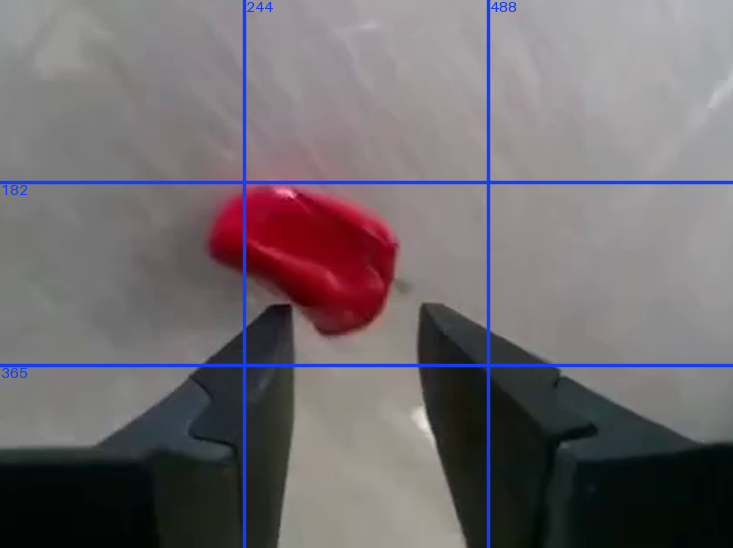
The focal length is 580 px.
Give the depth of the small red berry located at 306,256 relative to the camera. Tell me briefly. Somewhere near 0.110 m.
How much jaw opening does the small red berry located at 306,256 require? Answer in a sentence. I'd estimate 0.021 m.
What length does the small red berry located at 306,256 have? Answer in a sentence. It measures roughly 0.037 m.
